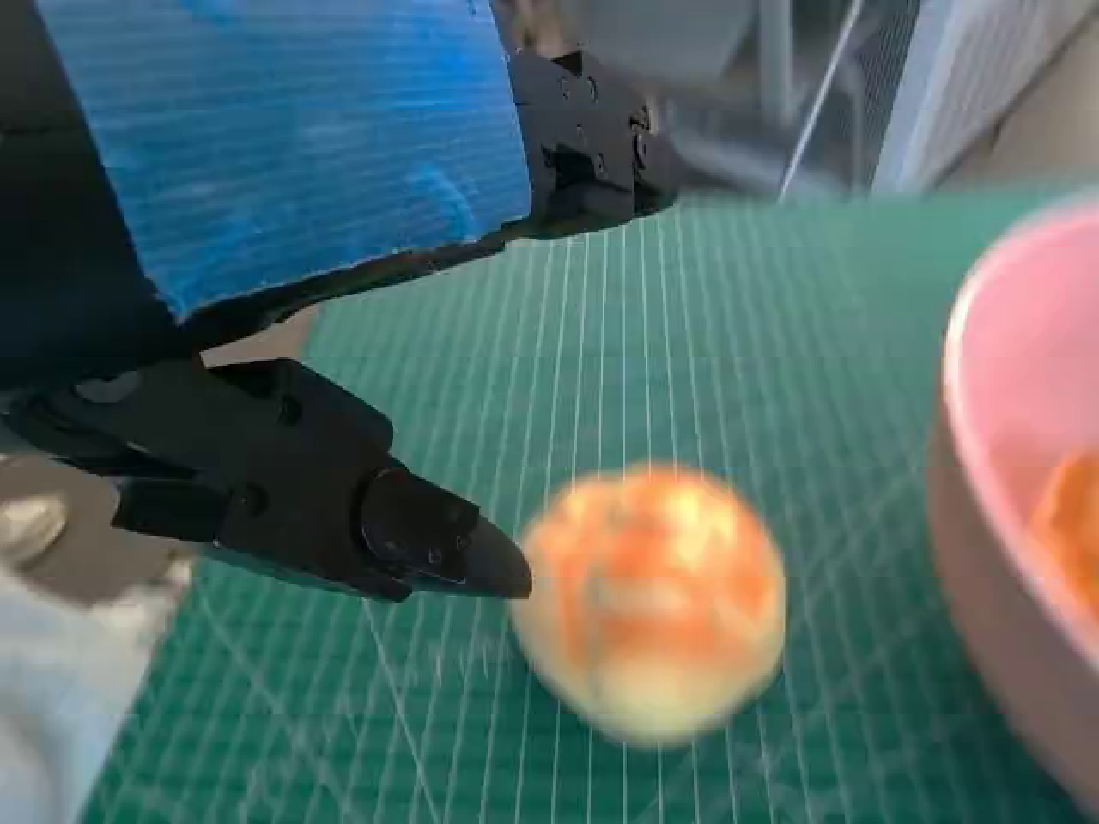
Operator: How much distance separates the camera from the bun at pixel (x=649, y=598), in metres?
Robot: The depth is 0.168 metres.
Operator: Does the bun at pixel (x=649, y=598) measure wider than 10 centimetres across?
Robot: no
